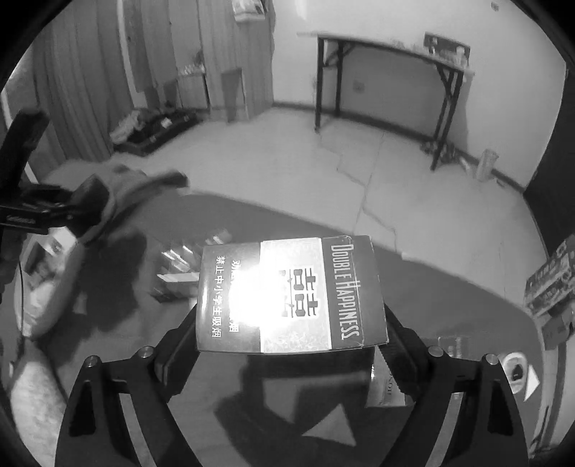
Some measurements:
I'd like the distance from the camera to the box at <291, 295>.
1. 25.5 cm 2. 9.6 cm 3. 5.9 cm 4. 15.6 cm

2. 9.6 cm

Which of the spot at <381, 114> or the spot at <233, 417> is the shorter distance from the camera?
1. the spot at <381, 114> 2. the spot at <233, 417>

2. the spot at <233, 417>

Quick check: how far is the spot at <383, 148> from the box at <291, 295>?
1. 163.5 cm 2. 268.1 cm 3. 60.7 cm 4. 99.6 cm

1. 163.5 cm

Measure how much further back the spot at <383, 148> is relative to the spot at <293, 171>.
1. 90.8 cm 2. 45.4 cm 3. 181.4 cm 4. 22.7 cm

4. 22.7 cm

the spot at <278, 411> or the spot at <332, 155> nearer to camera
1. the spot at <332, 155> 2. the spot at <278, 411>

2. the spot at <278, 411>

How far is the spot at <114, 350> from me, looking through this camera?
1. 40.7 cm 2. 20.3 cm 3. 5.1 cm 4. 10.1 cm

2. 20.3 cm

